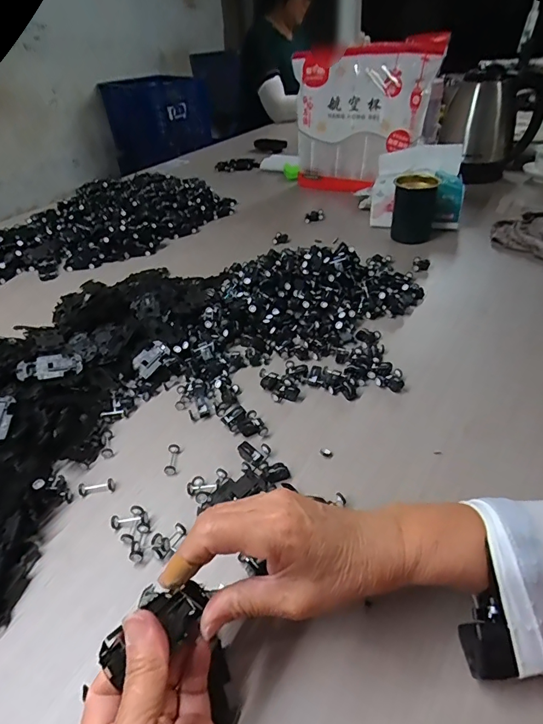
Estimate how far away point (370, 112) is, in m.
0.897
